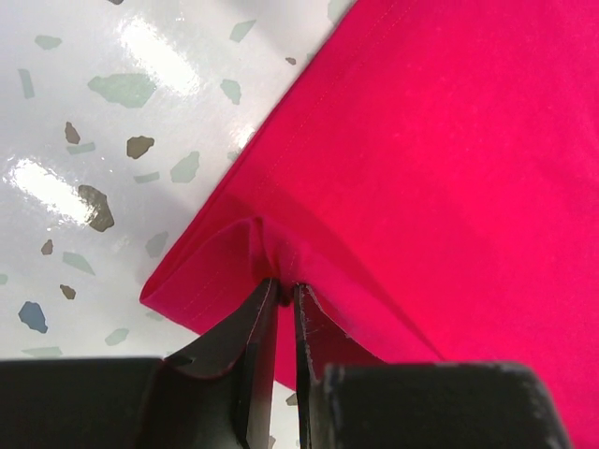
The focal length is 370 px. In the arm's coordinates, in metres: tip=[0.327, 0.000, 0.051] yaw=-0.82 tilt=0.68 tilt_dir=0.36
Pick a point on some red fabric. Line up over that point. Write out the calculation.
Red fabric: pixel (418, 180)
Going straight down, the gripper lands at: (267, 263)
Offset right in the picture ≈ 0.088 m
Offset up in the picture ≈ 0.038 m
Picture right, in the arm's axes = (cos(yaw), sin(yaw)) = (cos(-0.82), sin(-0.82)) = (0.682, -0.731)
Picture up, in the arm's axes = (-sin(yaw), cos(yaw)) = (0.731, 0.682)
Move = offset right * picture right + offset up * picture up = 0.088 * (0.682, -0.731) + 0.038 * (0.731, 0.682) = (0.088, -0.038) m
New position = tip + move = (0.327, 0.000) + (0.088, -0.038) = (0.415, -0.038) m
Distance to move = sqrt(0.088^2 + (-0.038)^2) = 0.096 m
Already lined up (within 0.02 m)? 0.096 >= 0.02, so no
